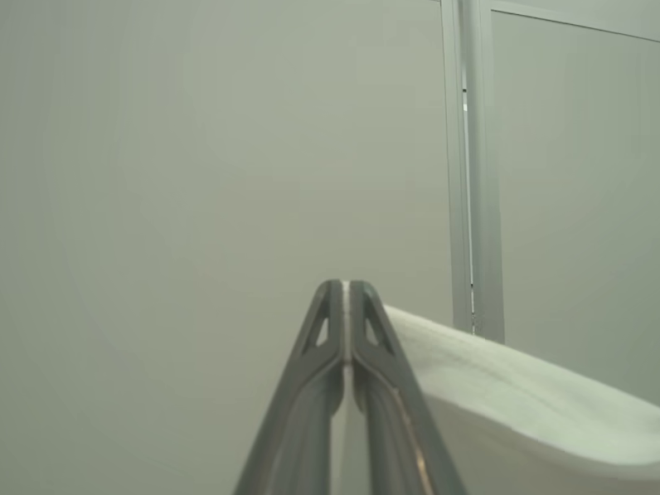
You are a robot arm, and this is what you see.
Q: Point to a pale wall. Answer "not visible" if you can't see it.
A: (70, 196)
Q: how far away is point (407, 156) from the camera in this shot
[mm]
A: 514 mm
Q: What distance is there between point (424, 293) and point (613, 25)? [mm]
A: 527 mm
